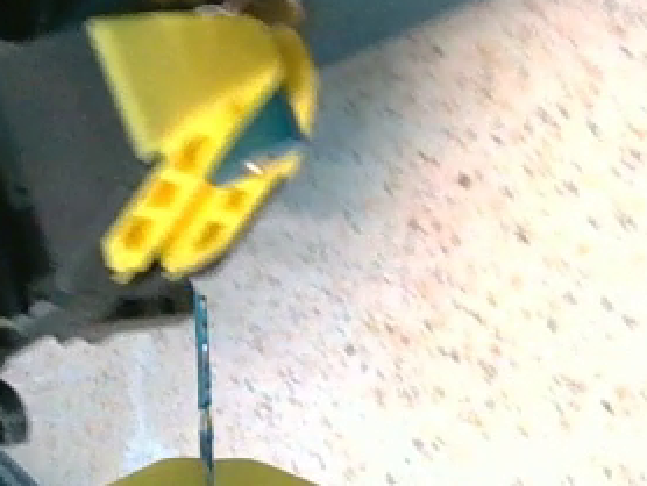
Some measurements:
estimated depth of the spot at pixel column 515, row 426 (centimeters):
24
the spot at pixel column 601, row 294 ↔ the spot at pixel column 515, row 426 distance (centimeters):
4
the spot at pixel column 185, row 477 z-depth (centimeters):
9
depth at the spot at pixel column 185, row 217 (centimeters):
21
the spot at pixel column 429, row 468 camera range (centimeters):
26
